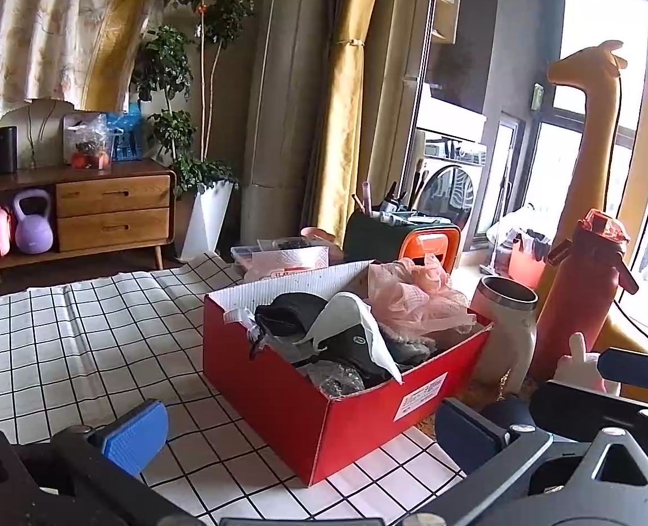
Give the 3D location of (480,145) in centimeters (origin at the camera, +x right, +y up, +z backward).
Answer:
(95.2, 72.9, -236.5)

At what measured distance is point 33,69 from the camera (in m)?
1.298

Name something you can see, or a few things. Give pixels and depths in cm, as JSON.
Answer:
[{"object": "checked tablecloth", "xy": [44, 333], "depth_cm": 48.7}]

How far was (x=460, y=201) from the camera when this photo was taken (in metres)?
2.379

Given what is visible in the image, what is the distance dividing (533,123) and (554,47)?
65.7 cm

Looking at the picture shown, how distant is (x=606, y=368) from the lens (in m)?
0.200

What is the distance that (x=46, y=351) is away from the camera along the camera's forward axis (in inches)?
17.82

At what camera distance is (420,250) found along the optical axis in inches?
28.89

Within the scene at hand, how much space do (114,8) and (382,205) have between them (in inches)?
64.26

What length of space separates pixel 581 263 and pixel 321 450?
0.444m

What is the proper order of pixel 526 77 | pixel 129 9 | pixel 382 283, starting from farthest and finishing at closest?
pixel 526 77 > pixel 129 9 > pixel 382 283

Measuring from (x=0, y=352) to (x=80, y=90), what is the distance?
1523mm

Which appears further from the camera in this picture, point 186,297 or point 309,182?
point 309,182

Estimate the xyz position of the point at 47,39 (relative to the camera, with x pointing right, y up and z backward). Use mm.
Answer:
(-1152, 1000, -1312)

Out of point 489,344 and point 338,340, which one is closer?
point 338,340

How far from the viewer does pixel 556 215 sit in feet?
8.984

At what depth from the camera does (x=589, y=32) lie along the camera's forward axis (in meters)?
2.226

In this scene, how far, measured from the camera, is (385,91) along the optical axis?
5.854ft
